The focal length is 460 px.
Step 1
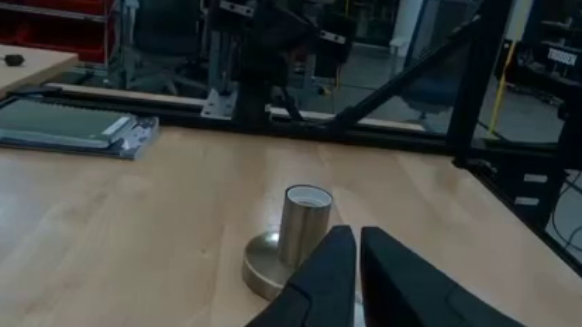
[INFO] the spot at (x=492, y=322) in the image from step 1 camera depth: 61 mm
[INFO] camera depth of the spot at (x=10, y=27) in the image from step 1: 3102 mm
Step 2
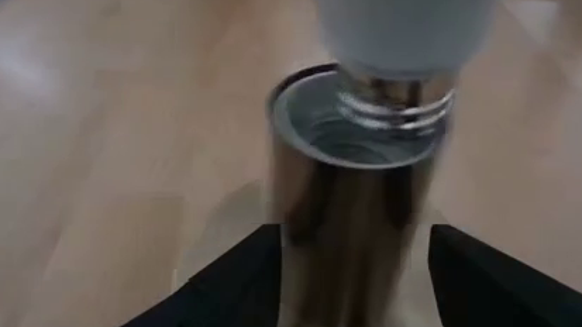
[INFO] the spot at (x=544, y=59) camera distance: 290 mm
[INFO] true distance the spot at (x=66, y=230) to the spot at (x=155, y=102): 87 mm
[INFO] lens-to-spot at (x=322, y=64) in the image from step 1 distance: 648 mm
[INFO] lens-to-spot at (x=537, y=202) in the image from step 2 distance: 189 mm
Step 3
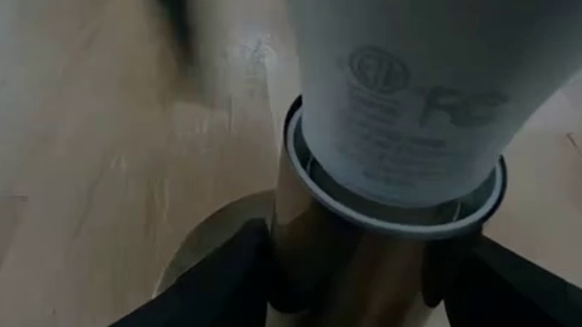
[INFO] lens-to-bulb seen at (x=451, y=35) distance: 45 mm
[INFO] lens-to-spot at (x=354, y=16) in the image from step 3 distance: 48 mm
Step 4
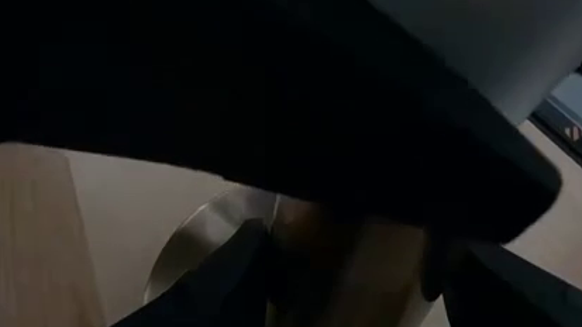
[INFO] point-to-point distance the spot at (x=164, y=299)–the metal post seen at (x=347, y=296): 34 mm
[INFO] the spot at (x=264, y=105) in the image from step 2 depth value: 238 mm
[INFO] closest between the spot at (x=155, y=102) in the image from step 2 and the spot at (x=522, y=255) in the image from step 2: the spot at (x=522, y=255) in the image from step 2
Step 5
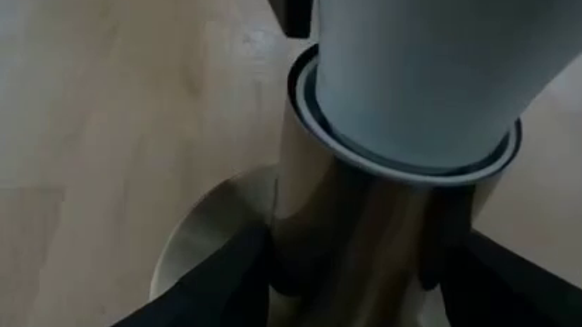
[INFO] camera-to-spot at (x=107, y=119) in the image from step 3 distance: 182 mm
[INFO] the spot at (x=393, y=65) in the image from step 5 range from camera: 59 mm
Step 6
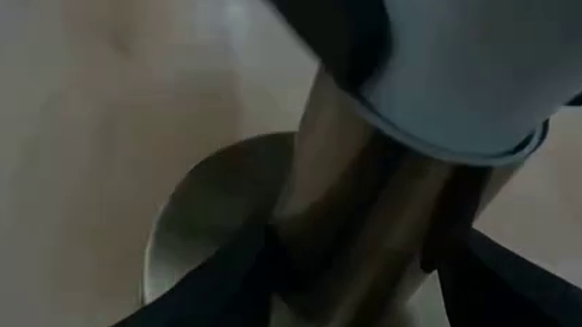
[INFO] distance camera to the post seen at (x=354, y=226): 79 mm
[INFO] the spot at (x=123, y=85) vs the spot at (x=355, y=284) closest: the spot at (x=355, y=284)
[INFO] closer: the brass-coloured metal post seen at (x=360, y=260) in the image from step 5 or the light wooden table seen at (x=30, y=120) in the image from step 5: the brass-coloured metal post
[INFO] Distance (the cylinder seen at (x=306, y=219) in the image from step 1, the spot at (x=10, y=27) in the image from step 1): 3446 mm
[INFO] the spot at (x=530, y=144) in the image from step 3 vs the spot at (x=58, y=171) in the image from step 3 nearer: the spot at (x=58, y=171) in the image from step 3
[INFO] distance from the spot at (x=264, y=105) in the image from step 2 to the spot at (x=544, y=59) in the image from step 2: 191 mm
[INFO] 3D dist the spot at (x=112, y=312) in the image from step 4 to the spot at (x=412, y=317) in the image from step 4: 78 mm
